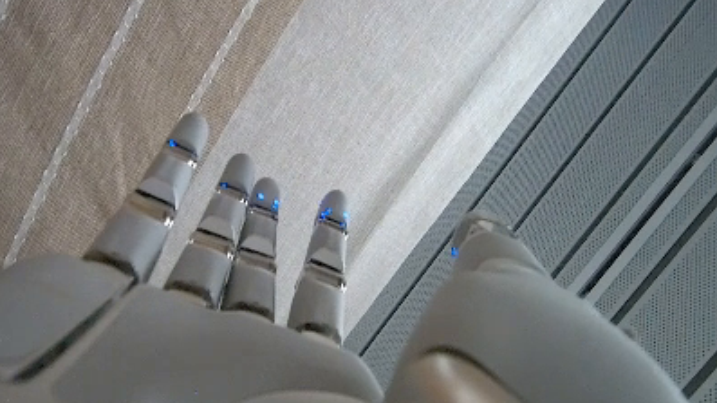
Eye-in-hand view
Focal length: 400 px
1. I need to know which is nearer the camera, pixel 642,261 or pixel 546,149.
pixel 642,261
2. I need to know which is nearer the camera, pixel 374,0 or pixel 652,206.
pixel 374,0
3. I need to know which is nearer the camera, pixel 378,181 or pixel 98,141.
pixel 98,141
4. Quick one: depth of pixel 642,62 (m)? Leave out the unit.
1.56
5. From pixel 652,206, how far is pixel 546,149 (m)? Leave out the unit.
0.35
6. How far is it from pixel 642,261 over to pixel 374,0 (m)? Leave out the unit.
1.20
